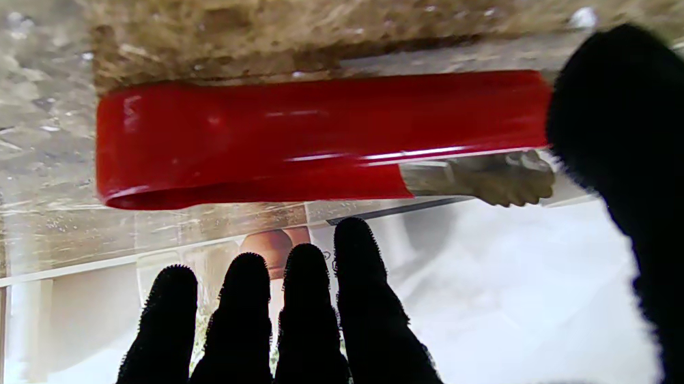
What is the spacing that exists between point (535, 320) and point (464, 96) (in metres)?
0.596

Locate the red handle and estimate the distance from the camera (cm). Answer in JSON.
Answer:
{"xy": [317, 136], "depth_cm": 8.5}

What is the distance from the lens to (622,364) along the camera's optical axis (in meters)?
0.569

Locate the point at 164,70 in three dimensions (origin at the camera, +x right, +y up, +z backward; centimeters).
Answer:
(-4.0, 2.7, -7.9)

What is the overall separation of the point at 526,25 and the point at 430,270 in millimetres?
527

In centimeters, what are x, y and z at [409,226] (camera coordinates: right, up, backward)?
(10.5, -5.2, -59.6)

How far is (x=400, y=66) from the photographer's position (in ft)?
0.338

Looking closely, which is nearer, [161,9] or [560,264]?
[161,9]

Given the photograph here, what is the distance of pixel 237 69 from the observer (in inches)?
3.37

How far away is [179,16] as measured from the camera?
0.064 m

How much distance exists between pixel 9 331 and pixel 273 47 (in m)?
0.764

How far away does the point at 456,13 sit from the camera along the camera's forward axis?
0.273ft

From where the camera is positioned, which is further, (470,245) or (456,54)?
(470,245)

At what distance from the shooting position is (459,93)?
0.091m

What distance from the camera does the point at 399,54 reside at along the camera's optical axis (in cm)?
9.3

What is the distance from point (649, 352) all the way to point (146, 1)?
742 mm

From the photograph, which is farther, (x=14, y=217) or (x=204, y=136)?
(x=14, y=217)

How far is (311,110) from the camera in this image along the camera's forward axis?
0.085 metres
